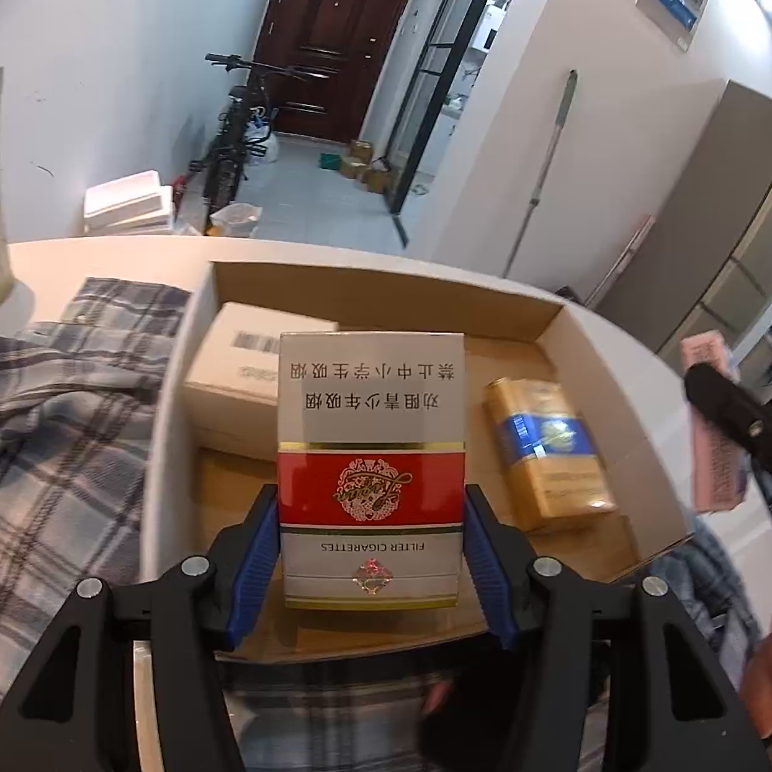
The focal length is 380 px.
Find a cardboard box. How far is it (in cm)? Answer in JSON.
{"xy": [232, 382], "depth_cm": 12.9}
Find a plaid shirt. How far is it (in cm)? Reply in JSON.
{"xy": [69, 410], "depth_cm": 13.2}
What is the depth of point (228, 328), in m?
0.143
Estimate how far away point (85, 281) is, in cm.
20.4
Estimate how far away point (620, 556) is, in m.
0.165
